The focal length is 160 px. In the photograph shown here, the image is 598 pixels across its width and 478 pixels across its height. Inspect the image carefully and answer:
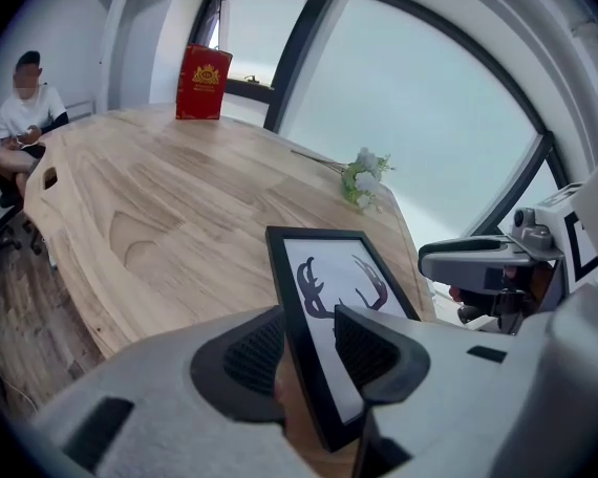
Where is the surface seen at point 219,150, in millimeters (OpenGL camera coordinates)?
(-181, 197, -308)

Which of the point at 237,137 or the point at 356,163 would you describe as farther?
the point at 237,137

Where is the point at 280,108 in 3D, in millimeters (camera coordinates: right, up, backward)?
(-118, 754, -749)

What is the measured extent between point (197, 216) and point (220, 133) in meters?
0.391

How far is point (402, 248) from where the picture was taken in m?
0.271

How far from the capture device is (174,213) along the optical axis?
0.519 feet

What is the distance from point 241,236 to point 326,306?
114 mm

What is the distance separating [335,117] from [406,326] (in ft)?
3.468

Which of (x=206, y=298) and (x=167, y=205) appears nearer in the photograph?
(x=206, y=298)

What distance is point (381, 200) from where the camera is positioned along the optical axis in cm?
42.5

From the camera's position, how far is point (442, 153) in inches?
25.91

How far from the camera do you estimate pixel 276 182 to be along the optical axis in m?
0.281

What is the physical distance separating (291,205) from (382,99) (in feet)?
3.093

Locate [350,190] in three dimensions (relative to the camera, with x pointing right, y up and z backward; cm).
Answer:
(10.9, 10.3, -31.2)

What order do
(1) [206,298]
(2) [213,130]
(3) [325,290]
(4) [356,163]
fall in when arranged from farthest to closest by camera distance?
1. (2) [213,130]
2. (4) [356,163]
3. (3) [325,290]
4. (1) [206,298]

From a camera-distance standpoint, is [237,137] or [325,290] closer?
[325,290]

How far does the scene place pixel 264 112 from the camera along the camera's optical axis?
832 mm

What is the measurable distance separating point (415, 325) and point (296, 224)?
0.581 feet

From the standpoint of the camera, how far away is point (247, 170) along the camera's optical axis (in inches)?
11.00

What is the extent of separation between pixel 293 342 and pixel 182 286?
3.88 inches

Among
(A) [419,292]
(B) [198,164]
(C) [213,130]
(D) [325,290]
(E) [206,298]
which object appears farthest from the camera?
(C) [213,130]

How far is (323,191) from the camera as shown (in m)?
0.323

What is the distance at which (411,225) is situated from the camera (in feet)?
3.290
